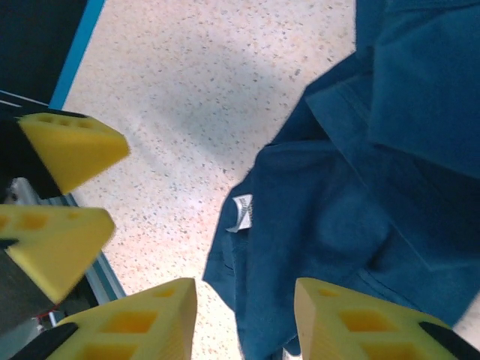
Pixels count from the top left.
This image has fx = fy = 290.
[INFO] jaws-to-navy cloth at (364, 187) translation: right 6.3 cm, then up 0.2 cm, then forward 7.0 cm
